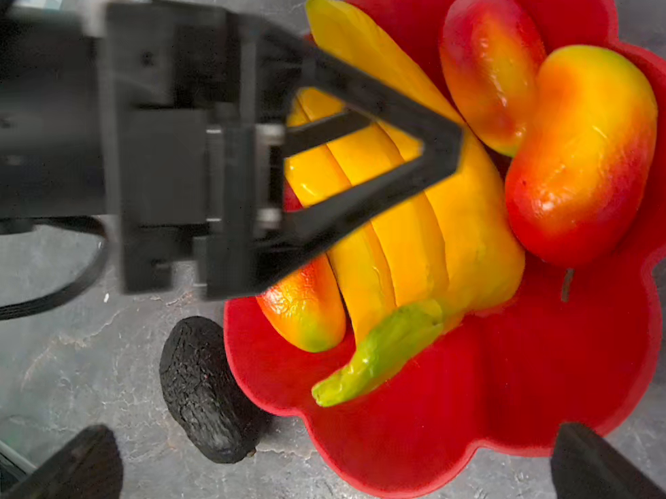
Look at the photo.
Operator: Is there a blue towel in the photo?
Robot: No, there is no blue towel in view.
Operator: Is the avocado @ [207, 393] in excess of 11 centimeters from the lens?
Robot: Yep.
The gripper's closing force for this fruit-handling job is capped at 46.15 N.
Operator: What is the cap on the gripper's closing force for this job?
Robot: The closing force is capped at 46.15 N.
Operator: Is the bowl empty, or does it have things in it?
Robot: It has things in it
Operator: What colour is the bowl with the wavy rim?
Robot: Red
